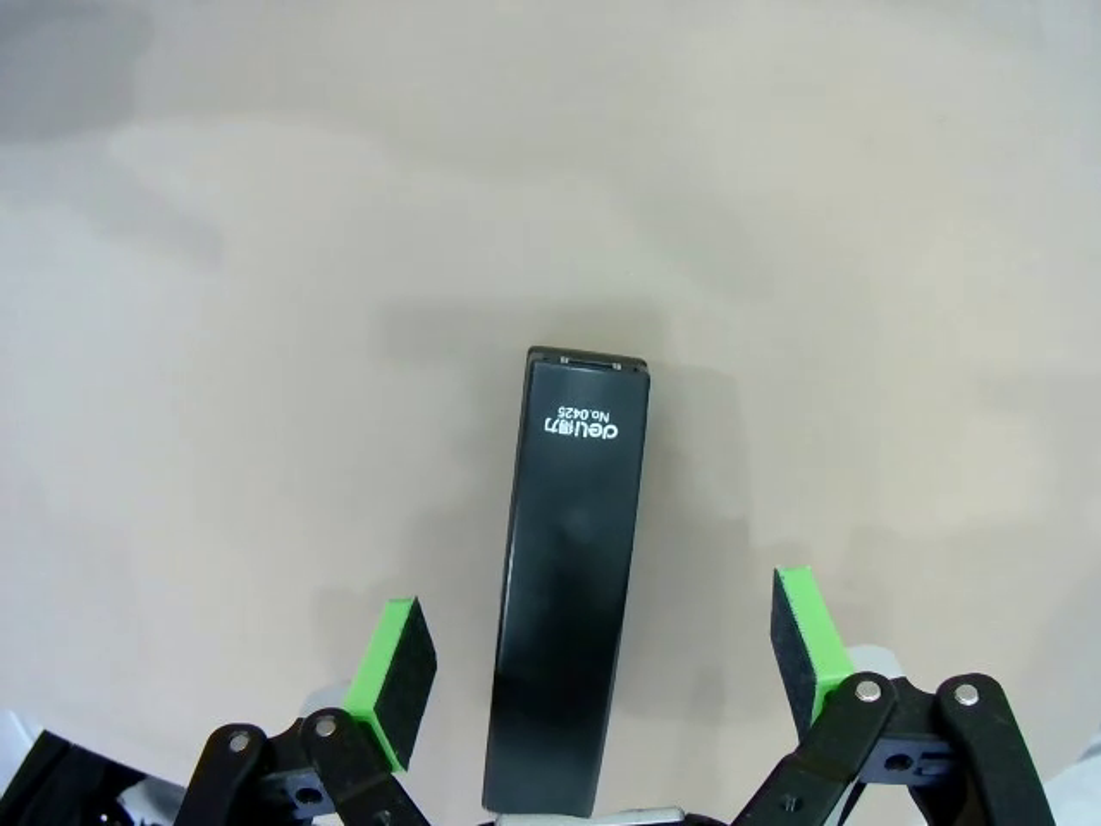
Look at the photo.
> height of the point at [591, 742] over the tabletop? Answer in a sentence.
Relative to the tabletop, the height of the point at [591, 742] is 0.052 meters.
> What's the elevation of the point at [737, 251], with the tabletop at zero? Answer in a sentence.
Measured up from the tabletop, the point at [737, 251] is at 0.000 meters.
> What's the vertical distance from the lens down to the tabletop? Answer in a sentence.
The camera is 0.174 meters above the tabletop.
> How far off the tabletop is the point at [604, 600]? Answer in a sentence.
Relative to the tabletop, the height of the point at [604, 600] is 0.046 meters.
